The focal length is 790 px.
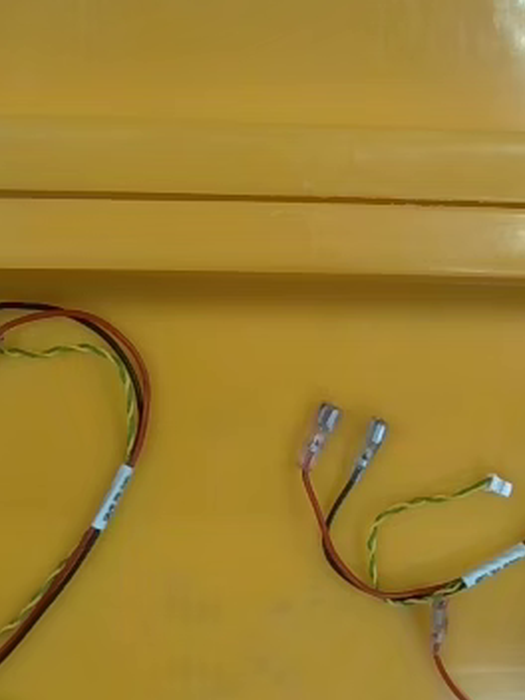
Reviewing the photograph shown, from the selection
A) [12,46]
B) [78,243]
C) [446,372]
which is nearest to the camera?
[78,243]

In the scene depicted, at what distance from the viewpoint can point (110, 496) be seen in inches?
9.59

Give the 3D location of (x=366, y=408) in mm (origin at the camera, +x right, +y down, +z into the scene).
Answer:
(33, 19, 253)

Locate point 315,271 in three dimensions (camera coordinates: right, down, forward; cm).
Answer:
(1.1, -1.7, 18.0)

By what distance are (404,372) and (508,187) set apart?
0.270 feet

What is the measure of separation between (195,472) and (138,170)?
10.9 centimetres

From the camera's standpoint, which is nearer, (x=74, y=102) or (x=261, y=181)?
(x=261, y=181)

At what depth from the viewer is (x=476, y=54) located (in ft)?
0.79

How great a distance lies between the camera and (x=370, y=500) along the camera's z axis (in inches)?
10.14

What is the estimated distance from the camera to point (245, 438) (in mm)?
250

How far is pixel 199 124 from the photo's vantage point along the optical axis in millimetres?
177

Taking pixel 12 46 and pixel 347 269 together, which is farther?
pixel 12 46

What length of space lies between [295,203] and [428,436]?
4.28 inches

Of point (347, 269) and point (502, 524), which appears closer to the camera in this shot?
point (347, 269)

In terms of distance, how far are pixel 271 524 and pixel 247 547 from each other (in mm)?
11

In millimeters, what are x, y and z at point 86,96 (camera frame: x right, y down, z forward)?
(-51, -72, 231)

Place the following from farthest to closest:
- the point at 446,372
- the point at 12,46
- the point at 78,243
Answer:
the point at 446,372 → the point at 12,46 → the point at 78,243

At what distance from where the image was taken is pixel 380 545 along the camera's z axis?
260mm

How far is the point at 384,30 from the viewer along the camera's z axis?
0.24 meters

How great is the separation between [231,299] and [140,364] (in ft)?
0.11

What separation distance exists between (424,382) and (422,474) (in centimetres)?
3.0

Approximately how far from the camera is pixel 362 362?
25.1cm

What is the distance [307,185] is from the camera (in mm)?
178
